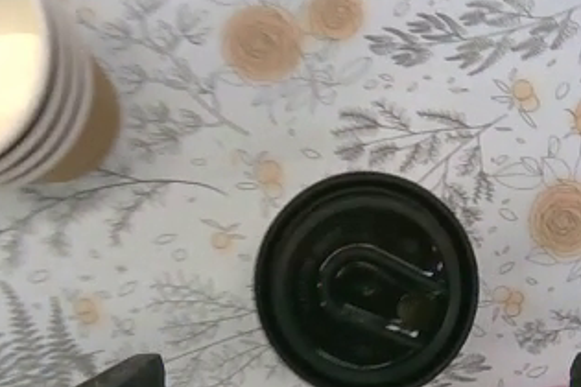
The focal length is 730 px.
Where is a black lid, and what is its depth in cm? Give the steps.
Location: (364, 262)
Edge pixels: (255, 286), (476, 286)
Span in pixels = 476 − 255 = 221 px
True span ≈ 8.6 cm
Depth = focal length × true span ÷ span in pixels = 730 × 8.6 ÷ 221 = 28.4 cm
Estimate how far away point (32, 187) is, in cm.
36.8
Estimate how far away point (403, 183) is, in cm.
28.0
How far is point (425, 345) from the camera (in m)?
0.271
